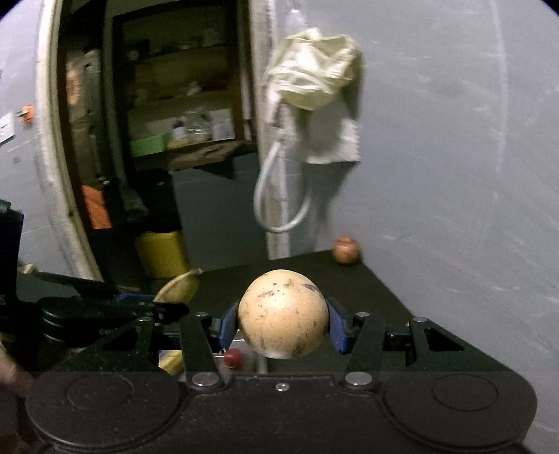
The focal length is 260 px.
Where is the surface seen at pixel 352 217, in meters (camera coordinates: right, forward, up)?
(0.172, 0.633, 0.057)

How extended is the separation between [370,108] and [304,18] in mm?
407

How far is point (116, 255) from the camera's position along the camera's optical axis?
4.832 feet

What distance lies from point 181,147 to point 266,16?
1452 millimetres

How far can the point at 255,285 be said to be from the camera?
132 millimetres

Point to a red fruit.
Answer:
[233,357]

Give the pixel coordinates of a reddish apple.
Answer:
[345, 250]

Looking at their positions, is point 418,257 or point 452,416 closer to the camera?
point 452,416

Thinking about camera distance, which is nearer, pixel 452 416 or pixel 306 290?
pixel 452 416

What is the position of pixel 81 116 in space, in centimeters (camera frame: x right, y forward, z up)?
(-119.0, 107.2, 73.5)

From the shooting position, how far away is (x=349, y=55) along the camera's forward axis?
15.99 inches

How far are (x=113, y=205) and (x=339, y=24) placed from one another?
4.846 feet

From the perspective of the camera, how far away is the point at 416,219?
407 millimetres

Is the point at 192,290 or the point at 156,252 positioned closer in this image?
the point at 192,290

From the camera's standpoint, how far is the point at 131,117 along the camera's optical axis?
1616mm

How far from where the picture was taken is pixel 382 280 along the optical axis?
0.54 metres

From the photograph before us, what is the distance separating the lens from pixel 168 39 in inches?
55.99

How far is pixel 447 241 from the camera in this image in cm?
34.4

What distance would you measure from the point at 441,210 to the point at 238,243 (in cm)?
109.9
